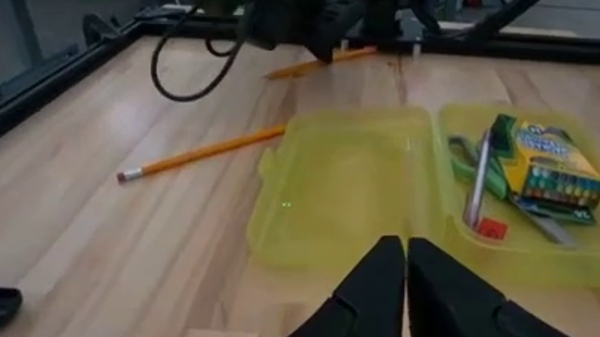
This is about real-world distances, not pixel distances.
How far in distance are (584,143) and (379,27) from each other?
0.381 m

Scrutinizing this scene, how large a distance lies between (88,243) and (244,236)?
109 mm

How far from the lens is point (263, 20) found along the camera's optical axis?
56.8 cm

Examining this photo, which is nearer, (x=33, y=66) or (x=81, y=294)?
(x=81, y=294)

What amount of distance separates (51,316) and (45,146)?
0.227m

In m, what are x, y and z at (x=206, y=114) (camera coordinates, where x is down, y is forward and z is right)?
(-0.059, 0.546, -0.099)

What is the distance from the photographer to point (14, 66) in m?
3.226

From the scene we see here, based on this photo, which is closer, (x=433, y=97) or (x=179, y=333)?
(x=179, y=333)

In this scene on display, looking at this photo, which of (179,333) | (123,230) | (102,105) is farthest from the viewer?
(102,105)

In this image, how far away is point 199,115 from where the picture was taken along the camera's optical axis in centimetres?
54.2

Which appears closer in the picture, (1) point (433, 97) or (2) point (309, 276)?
(2) point (309, 276)

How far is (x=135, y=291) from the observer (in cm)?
32.6

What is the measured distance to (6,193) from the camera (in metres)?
0.427

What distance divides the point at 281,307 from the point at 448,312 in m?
0.248

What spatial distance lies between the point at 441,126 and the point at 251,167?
0.598ft

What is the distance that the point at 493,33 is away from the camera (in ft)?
2.339

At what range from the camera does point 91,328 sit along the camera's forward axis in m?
0.302

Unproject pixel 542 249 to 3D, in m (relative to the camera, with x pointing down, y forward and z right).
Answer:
(0.053, 0.295, 0.158)

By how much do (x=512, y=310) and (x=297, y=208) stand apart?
33.0 cm

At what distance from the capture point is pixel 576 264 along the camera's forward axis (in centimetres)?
29.8

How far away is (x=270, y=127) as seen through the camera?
0.505 meters

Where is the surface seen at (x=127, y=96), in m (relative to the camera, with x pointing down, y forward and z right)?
(-0.083, 0.591, -0.196)

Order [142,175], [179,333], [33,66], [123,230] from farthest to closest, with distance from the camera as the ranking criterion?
[33,66] → [142,175] → [123,230] → [179,333]
